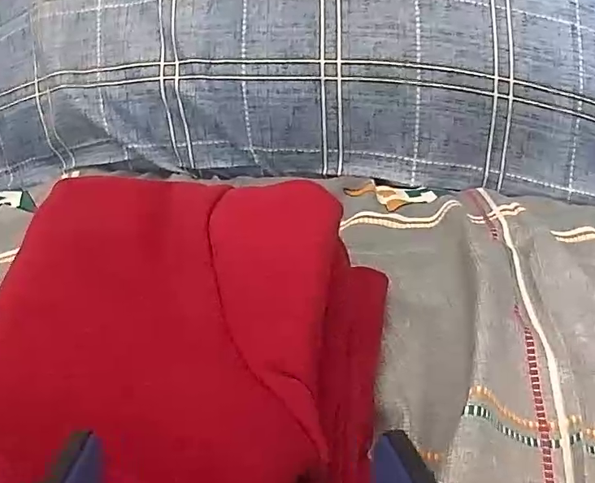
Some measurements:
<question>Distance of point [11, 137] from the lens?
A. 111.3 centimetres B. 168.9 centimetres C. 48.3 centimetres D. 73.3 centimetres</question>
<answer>C</answer>
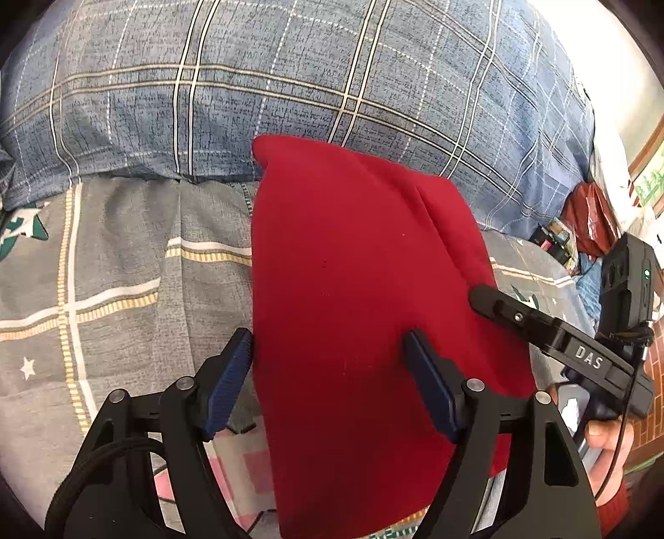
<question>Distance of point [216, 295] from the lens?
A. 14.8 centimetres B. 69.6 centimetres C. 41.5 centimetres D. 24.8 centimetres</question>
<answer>A</answer>
